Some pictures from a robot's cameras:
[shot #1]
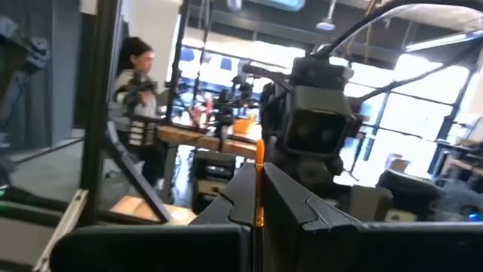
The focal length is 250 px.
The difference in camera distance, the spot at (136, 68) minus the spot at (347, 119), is 5.4 ft.
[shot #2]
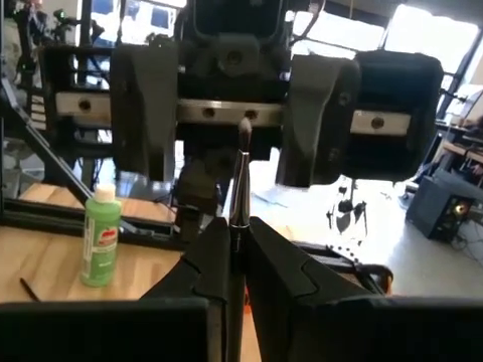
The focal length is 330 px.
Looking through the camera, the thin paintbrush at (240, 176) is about 0.3 ft away.
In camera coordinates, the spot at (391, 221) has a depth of 11.2 ft.
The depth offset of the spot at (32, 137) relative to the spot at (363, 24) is -13.0 ft.
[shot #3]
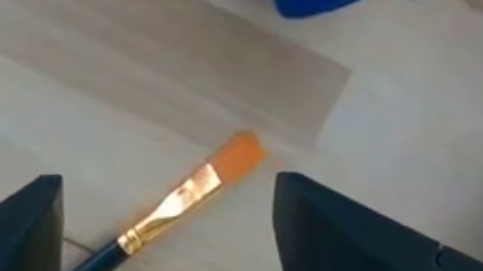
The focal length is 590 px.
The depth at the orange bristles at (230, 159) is 0.7 ft.
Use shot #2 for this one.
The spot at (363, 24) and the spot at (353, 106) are 16.5 ft apart.
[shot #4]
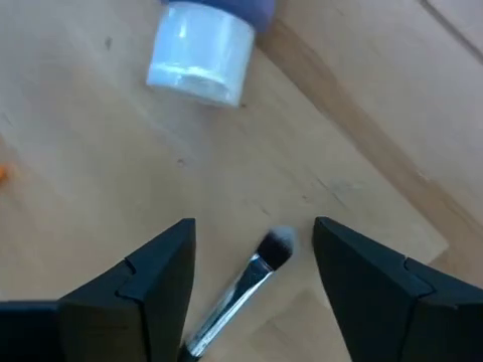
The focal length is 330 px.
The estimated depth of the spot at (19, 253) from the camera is 0.4 ft.
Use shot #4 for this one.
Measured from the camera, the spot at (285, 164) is 0.4 ft away.
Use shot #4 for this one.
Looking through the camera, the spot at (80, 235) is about 0.4 ft away.
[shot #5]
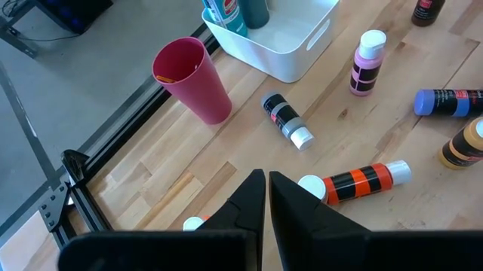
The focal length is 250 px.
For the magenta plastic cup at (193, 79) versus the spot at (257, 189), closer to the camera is the spot at (257, 189).
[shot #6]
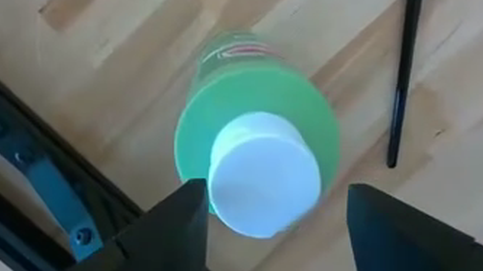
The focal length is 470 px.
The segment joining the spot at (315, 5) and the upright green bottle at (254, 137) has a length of 0.6 ft.
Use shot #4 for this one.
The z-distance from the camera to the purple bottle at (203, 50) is 0.3 ft.
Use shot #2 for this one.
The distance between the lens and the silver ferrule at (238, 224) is 0.3 ft.
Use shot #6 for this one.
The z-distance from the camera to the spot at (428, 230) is 0.3 ft.
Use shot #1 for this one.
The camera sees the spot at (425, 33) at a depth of 13.3 ft.
